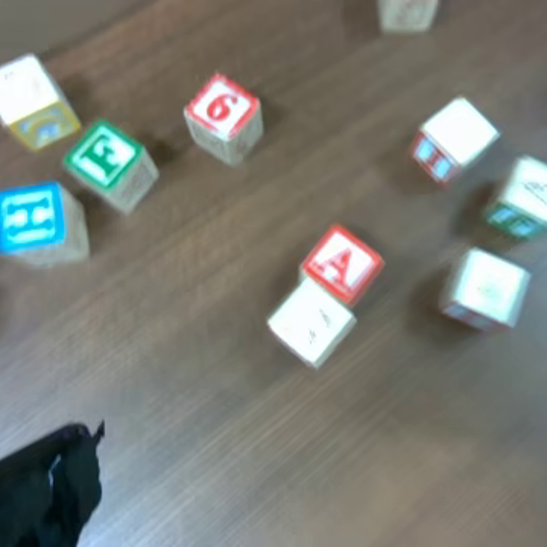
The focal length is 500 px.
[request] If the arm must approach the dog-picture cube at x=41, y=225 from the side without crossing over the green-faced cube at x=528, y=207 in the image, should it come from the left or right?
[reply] Left
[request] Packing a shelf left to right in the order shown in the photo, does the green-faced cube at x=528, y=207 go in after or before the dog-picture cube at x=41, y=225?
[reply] After
